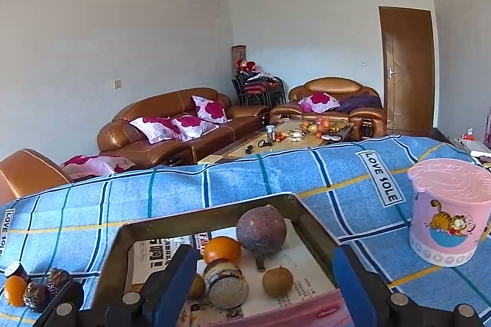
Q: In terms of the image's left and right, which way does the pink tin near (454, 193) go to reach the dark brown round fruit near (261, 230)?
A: left
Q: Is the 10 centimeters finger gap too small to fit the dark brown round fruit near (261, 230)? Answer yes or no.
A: no
